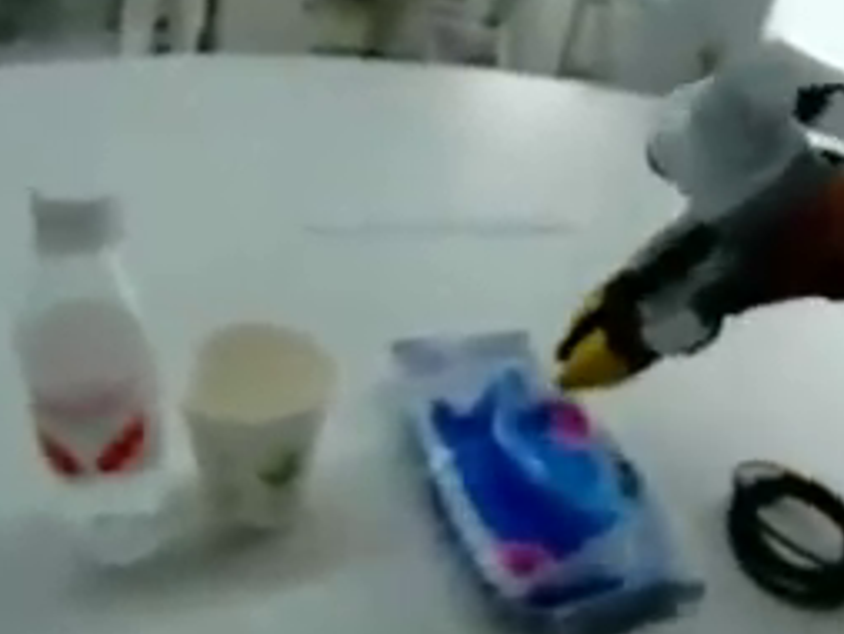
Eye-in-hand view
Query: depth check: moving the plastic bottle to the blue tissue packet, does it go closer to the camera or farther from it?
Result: farther
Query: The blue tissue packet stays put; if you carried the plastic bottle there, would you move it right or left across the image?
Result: right
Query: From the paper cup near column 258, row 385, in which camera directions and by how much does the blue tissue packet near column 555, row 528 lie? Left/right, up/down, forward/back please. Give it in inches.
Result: 5.3 to the right / 2.7 down / 1.5 forward
